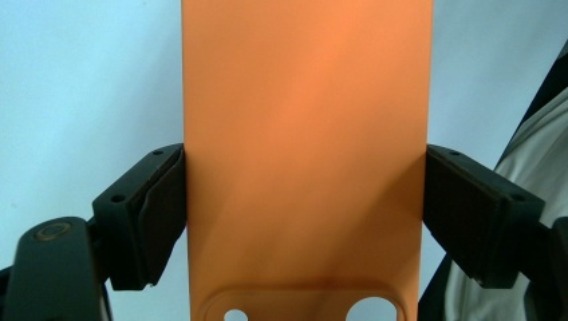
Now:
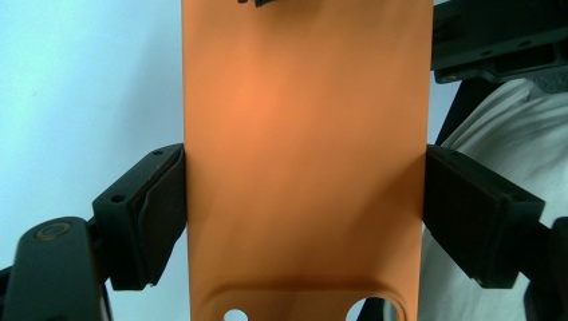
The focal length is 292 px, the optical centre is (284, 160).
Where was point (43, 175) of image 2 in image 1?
[138, 82]
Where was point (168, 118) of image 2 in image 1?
hidden
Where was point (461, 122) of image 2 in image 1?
[547, 102]
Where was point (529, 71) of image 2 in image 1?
moved
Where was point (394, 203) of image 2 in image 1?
moved
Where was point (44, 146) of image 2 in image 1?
[144, 54]
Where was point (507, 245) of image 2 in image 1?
on the gripper
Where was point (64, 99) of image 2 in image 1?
[169, 11]
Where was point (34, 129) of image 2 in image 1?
[137, 36]
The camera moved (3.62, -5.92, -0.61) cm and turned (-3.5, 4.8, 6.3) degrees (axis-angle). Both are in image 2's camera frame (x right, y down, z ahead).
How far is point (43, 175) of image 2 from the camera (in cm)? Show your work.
Match in image 1: (138, 82)
Lens distortion: small
Corrected for the turn = (138, 82) rotated by (3.5, -4.8, -6.3) degrees = (94, 77)
Parallax in y = 77 - 175 = -98 px
Pixels from centre = 77 - 160 = -83 px
Depth = (focal length · move down - pixels from centre · move ahead) / parallax = (292 · (-5.92) - (-83) · (-0.61)) / (-98) = (-1728.64 - 50.63) / (-98) = -1779.27 / (-98) = 18.2 cm
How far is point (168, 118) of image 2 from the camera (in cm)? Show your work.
Match in image 1: hidden, so can't triangulate
Estimated depth ≈ 19.0 cm
